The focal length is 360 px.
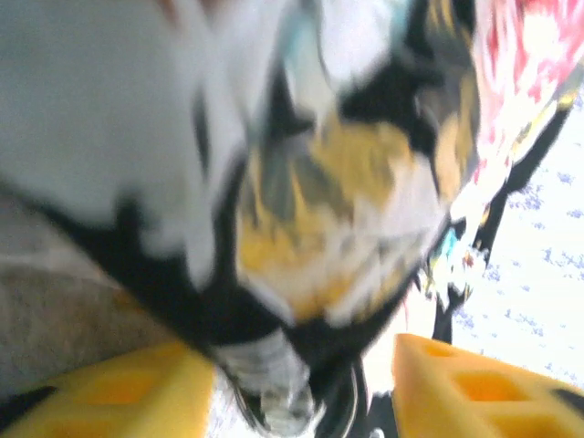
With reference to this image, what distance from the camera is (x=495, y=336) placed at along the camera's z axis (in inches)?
17.96

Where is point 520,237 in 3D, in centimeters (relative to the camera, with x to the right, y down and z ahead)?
(21.3, 1.7, 33.7)

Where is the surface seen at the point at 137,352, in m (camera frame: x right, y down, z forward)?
(-0.035, 0.029, 0.078)

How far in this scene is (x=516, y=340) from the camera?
17.11 inches

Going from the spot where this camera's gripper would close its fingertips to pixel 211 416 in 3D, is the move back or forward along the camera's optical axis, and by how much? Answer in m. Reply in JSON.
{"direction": "forward", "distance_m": 0.033}

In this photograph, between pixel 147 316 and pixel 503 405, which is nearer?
pixel 503 405

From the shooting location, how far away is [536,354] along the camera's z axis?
0.428 meters

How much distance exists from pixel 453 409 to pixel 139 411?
51mm

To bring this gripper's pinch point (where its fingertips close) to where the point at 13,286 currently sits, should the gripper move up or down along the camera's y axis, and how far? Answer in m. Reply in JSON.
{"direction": "up", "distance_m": 0.024}

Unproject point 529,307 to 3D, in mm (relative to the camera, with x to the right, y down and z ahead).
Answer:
(254, 95, 385)

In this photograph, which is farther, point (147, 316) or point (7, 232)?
point (147, 316)

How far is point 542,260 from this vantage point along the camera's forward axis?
33.7 centimetres

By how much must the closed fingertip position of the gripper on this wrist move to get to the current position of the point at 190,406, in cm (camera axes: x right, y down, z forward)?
(-2.3, 0.4, -1.9)

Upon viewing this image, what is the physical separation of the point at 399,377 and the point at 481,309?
0.417m

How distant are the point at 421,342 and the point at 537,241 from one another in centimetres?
31.2

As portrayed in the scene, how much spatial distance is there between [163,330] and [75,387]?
23 mm

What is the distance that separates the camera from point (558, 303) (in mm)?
357

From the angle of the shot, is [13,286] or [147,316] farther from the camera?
[147,316]

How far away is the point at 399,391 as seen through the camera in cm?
8.5

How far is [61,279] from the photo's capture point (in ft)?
0.200

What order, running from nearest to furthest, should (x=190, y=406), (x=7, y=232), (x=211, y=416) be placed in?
1. (x=7, y=232)
2. (x=190, y=406)
3. (x=211, y=416)

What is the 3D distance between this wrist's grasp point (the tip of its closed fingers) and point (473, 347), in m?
0.504

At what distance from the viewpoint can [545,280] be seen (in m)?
0.349

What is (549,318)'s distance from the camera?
37.7 cm

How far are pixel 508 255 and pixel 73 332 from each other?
0.390 m

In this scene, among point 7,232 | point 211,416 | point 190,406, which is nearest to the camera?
point 7,232
